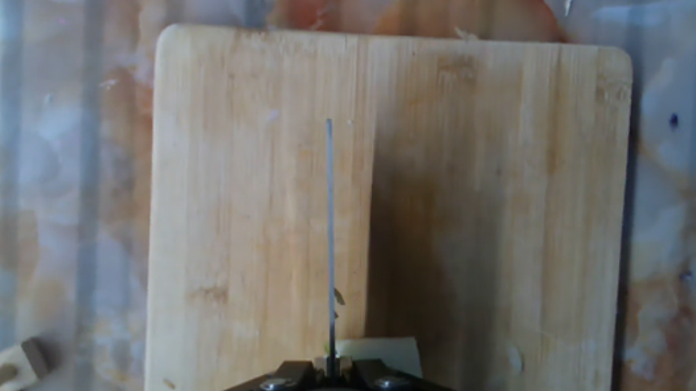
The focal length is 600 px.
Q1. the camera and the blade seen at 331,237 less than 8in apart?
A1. Nope.

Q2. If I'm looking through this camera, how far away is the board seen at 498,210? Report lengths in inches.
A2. Around 12in.

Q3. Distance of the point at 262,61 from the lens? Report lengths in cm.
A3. Around 29cm.

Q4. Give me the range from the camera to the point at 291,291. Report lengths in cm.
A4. Around 30cm.

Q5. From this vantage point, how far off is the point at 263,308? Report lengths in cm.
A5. Around 30cm.

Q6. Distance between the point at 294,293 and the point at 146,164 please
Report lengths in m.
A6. Around 0.10m.

